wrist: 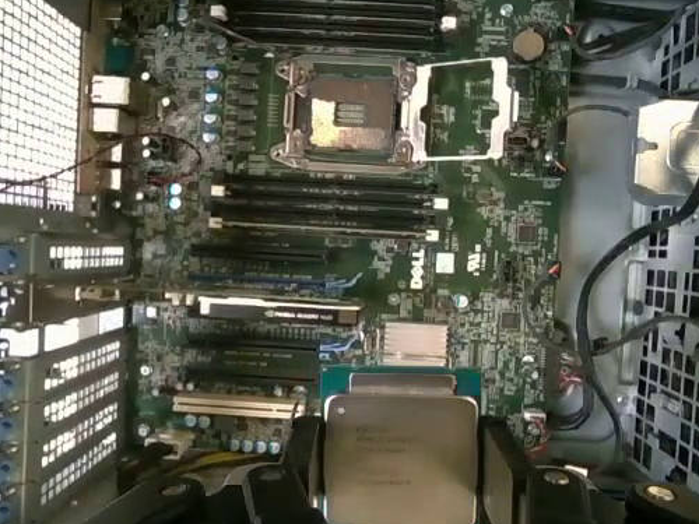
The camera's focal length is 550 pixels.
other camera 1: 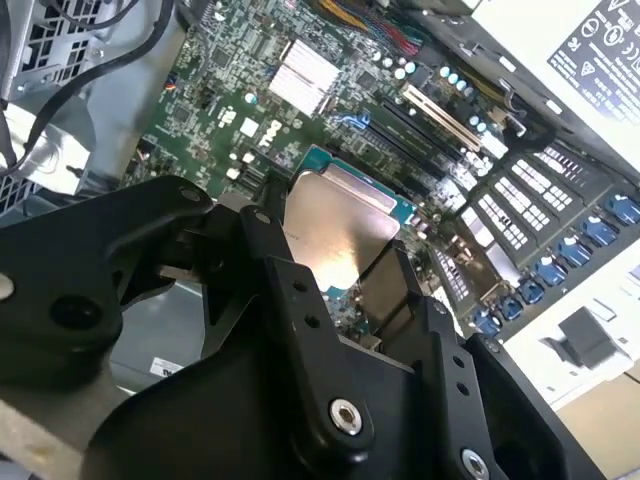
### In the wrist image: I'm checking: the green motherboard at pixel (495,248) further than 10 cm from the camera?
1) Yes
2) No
1

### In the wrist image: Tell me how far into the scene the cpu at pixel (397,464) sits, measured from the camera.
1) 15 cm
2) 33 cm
1

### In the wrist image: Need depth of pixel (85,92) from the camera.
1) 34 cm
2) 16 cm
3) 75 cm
1

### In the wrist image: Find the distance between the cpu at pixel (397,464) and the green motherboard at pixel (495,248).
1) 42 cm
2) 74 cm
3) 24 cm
3

